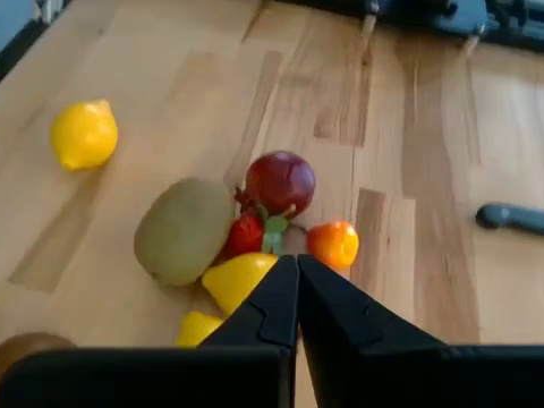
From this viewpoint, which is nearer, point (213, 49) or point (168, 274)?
point (168, 274)

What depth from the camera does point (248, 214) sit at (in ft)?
0.761

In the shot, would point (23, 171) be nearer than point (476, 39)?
Yes

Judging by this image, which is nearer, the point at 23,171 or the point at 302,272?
the point at 302,272

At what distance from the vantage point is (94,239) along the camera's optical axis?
0.242m

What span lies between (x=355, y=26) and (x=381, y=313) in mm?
385

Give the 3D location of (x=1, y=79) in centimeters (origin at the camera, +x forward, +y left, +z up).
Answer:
(30.7, 23.2, 10.6)

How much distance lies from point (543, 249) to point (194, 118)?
0.285 m

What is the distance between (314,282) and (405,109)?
0.949ft

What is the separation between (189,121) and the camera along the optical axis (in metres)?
0.301

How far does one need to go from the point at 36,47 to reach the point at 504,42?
46.6 cm

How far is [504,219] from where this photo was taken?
268 millimetres

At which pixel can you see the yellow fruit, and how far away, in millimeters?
(237, 278), 205 millimeters

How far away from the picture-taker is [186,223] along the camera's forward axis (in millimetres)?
210

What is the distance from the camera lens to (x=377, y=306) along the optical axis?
7.1cm

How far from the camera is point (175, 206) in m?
0.212

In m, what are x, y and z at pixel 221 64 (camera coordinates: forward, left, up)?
(0.340, 0.047, 0.130)

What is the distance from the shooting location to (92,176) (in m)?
0.267
